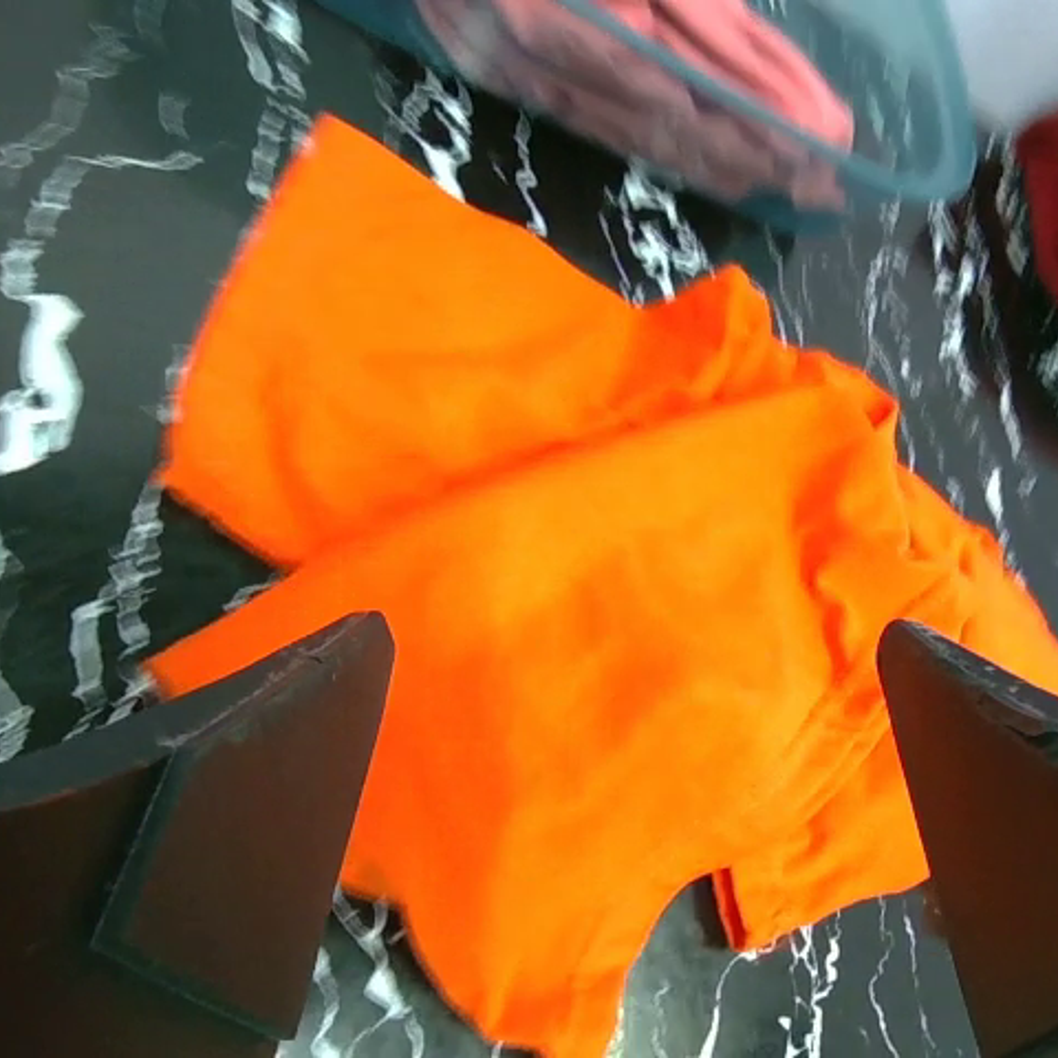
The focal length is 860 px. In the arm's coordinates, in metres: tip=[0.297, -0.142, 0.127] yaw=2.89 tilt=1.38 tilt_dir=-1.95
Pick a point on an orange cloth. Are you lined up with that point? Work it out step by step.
Orange cloth: pixel (638, 534)
Spot straight below the gripper: (422, 753)
Gap right in the image: about 0.059 m
Gap up in the image: about 0.077 m
Image right, in the arm's axes = (cos(yaw), sin(yaw)) = (cos(2.89), sin(2.89)) = (-0.969, 0.249)
Image up, in the arm's axes = (-sin(yaw), cos(yaw)) = (-0.249, -0.969)
Move = gap right * image right + gap up * image up = 0.059 * (-0.969, 0.249) + 0.077 * (-0.249, -0.969) = (-0.076, -0.060) m
Goal = tip + move = (0.297, -0.142) + (-0.076, -0.060) = (0.221, -0.202) m
Distance to move = sqrt((-0.076)^2 + (-0.060)^2) = 0.097 m
Lined up (within 0.02 m)? 0.097 >= 0.02, so no
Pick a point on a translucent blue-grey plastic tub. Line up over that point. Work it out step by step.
Translucent blue-grey plastic tub: pixel (785, 133)
Spot straight below the gripper: (422, 753)
Gap right in the image: about 0.093 m
Gap up in the image: about 0.247 m
Image right, in the arm's axes = (cos(yaw), sin(yaw)) = (cos(2.89), sin(2.89)) = (-0.969, 0.249)
Image up, in the arm's axes = (-sin(yaw), cos(yaw)) = (-0.249, -0.969)
Move = gap right * image right + gap up * image up = 0.093 * (-0.969, 0.249) + 0.247 * (-0.249, -0.969) = (-0.152, -0.216) m
Goal = tip + move = (0.297, -0.142) + (-0.152, -0.216) = (0.145, -0.358) m
Distance to move = sqrt((-0.152)^2 + (-0.216)^2) = 0.264 m
Already lined up (within 0.02 m)? 0.264 >= 0.02, so no
